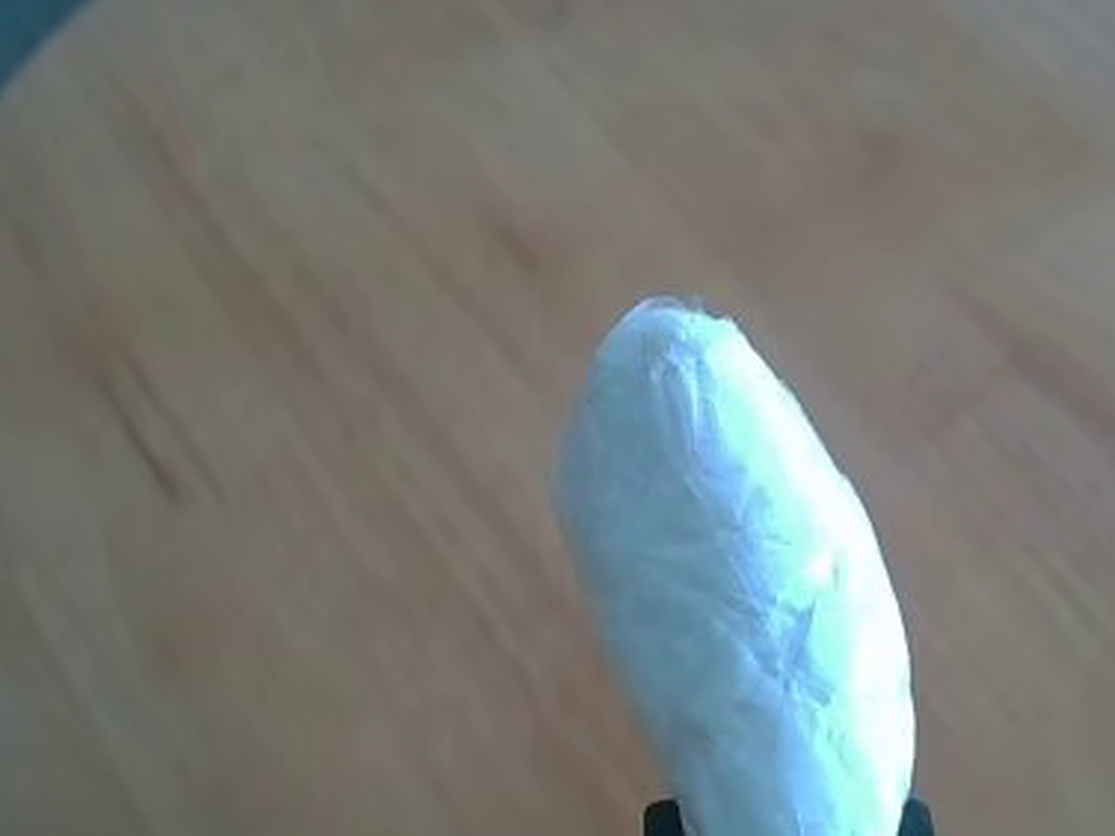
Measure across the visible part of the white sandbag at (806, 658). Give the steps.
True span ≈ 3.7 cm
Edges: (638, 713), (900, 628)
Span in the image = √((900 - 638)² + (713 - 628)²) = 275 px
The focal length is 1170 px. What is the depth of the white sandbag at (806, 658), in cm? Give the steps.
Distance = focal length · true span / span in the image = 1170 · 3.7 / 275 = 15.7 cm
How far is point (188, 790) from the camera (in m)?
0.223
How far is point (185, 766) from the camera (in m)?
0.225
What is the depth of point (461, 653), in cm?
24.5
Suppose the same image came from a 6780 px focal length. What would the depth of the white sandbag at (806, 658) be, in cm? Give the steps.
Distance = focal length · true span / span in the image = 6780 · 3.7 / 275 = 91.2 cm
